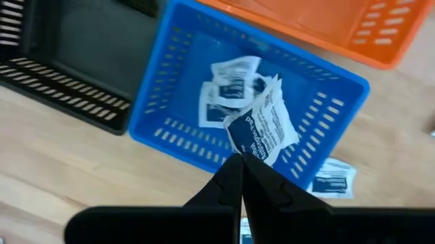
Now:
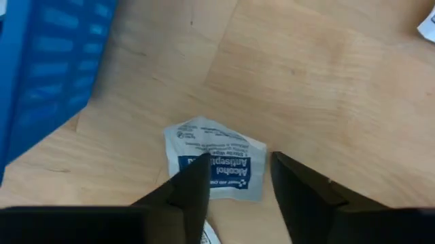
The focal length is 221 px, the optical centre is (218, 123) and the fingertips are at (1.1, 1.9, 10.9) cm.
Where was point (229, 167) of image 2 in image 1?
[337, 183]
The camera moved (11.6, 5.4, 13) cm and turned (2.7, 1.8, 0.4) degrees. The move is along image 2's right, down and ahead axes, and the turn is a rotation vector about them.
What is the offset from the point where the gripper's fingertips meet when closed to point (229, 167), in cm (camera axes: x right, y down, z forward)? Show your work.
In image 1: (337, 183)
Lens distortion: small
Without the rotation = (337, 183) rotated by (-2.7, -1.8, -0.4) degrees = (330, 192)
Parallax in x = 330 − 229 = 101 px
Pixels from centre = 330 − 218 = 112 px
Depth = (focal length × move right − pixels from centre × move ahead) / parallax = (221 × 11.6 − 112 × 13) / 101 = (2563.6 − 1456) / 101 = 1107.6 / 101 = 11.0 cm
Right of the camera = (x − centre x) × depth / focal length = (229 − 218) × 11.0 / 221 = 0.5 cm
Down from the camera = (y − centre y) × depth / focal length = (167 − 123) × 11.0 / 221 = 2.2 cm
From the fingertips = (right, down, depth) − fingertips = (0.5, 2.2, 11.0) − (1.1, 1.9, 10.9) = (-0.6, 0.3, 0.1) cm
Between the fingers? yes
